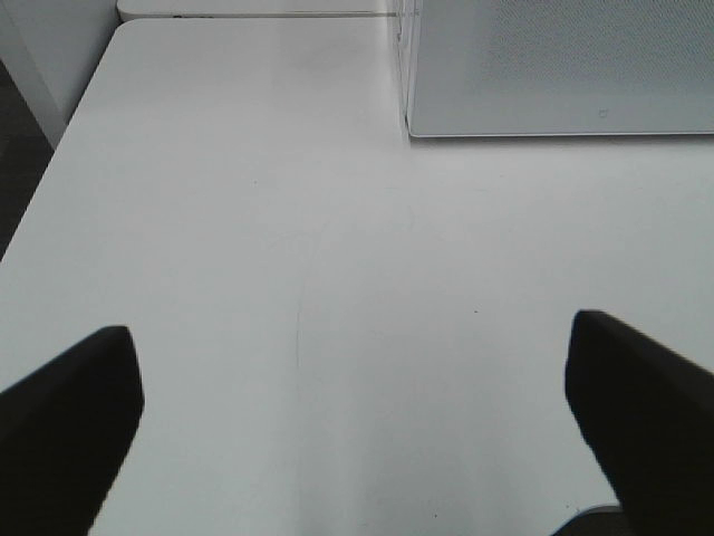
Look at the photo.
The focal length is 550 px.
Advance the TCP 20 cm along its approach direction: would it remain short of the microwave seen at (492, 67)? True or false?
true
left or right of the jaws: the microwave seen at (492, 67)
right
